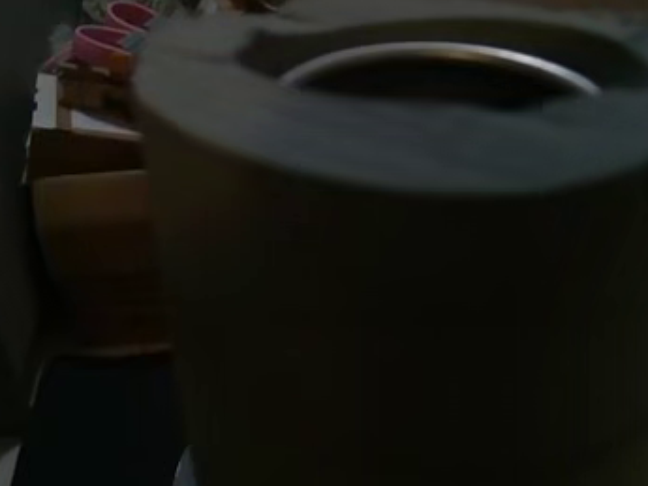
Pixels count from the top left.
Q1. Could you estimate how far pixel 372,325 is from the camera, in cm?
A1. 6.4 cm

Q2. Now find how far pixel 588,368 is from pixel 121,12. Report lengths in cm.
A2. 123.2 cm

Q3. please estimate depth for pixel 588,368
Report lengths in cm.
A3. 7.0 cm

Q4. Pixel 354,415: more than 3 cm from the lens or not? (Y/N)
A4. Y

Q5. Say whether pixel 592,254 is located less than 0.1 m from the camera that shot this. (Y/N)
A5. Y

